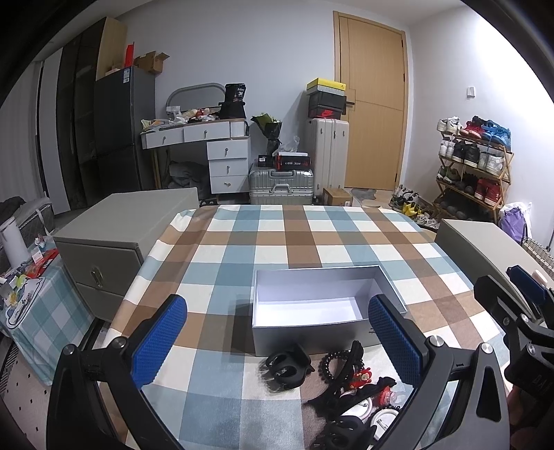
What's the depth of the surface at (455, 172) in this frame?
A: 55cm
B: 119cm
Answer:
B
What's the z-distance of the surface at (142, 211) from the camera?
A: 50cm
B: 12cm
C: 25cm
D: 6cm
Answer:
A
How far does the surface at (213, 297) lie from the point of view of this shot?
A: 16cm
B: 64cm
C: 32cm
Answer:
C
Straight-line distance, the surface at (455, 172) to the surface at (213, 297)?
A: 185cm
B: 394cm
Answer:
A
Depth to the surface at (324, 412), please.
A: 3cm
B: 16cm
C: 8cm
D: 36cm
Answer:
B
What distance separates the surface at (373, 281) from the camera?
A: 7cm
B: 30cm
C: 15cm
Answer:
B
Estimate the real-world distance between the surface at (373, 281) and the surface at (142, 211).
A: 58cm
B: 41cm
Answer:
A
